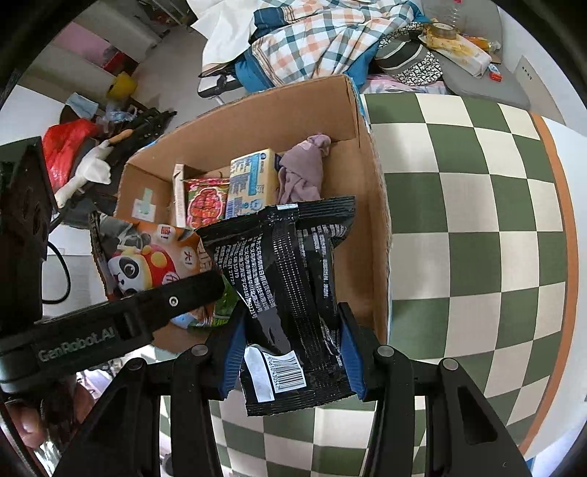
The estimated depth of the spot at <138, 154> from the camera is 0.249 meters.
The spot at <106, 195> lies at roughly 1.245 meters from the camera.
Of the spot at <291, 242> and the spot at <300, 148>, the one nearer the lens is the spot at <291, 242>.
